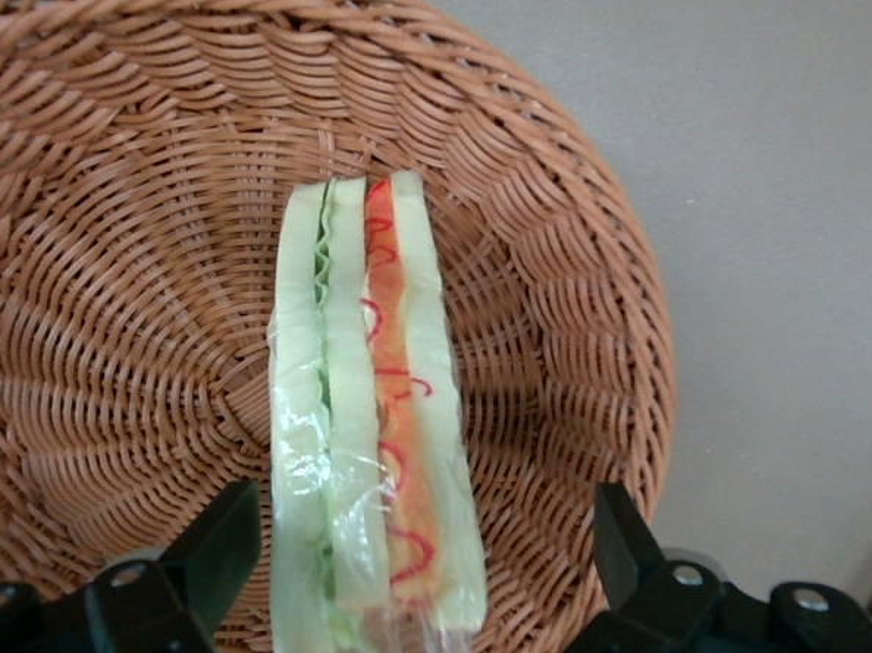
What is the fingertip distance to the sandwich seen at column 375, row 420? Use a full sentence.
From the fingertips, the distance to the sandwich seen at column 375, row 420 comes to 3.3cm.
